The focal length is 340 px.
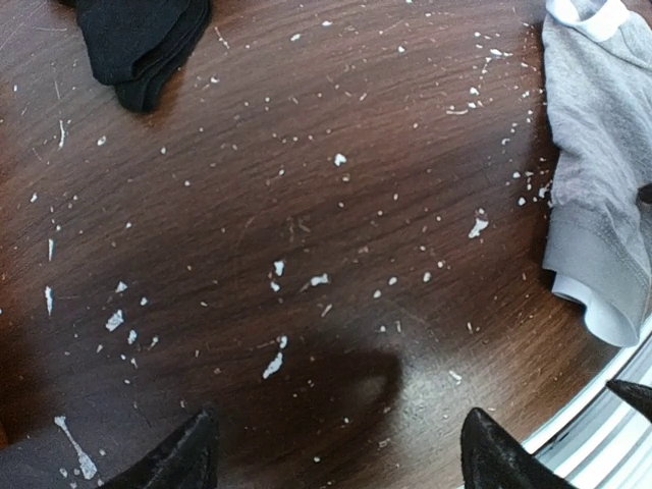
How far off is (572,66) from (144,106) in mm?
229

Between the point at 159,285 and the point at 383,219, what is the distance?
9.3 cm

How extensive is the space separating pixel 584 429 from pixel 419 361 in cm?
12.4

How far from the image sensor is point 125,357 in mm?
116

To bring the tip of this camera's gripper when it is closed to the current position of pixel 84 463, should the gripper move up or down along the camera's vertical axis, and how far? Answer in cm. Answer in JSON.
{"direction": "down", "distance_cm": 4.2}

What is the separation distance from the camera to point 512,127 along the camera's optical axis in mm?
152

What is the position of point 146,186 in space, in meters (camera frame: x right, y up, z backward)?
(-0.079, 0.028, -0.126)

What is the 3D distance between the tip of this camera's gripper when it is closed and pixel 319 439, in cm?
3.5

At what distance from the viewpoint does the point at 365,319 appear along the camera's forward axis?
130 mm

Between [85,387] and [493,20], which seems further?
[493,20]

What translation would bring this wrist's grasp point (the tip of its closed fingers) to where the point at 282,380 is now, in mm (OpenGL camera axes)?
(-21, 5, -30)

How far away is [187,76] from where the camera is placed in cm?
13.5

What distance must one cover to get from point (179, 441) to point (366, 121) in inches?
5.38

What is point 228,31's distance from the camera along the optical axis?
0.462ft

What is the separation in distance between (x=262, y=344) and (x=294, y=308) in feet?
0.061

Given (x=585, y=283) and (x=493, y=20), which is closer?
(x=585, y=283)

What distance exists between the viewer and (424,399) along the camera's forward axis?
12.8cm

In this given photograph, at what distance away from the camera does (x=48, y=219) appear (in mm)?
118

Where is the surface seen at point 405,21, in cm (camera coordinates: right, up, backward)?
(3.8, 12.6, -15.4)

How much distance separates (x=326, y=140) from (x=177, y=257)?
77mm

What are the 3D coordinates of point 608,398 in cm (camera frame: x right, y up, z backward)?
(16.8, -8.9, -15.1)

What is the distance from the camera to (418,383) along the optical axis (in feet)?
0.423

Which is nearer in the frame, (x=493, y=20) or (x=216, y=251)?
(x=216, y=251)

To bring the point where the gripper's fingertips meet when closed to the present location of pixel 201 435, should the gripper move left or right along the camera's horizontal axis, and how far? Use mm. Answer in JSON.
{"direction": "left", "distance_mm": 38}

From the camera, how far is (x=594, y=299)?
0.370 ft
